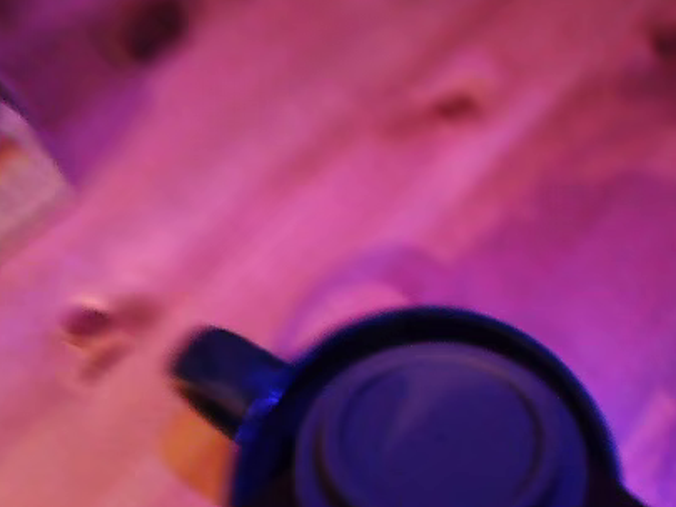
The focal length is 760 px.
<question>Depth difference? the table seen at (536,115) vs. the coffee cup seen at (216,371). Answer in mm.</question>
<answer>It's 134 mm farther away.</answer>
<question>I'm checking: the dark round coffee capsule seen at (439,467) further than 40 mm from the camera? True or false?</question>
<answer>true</answer>
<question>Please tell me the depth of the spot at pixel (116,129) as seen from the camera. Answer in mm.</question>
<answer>The depth is 320 mm.</answer>
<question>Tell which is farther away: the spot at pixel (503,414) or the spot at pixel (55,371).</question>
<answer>The spot at pixel (55,371).</answer>
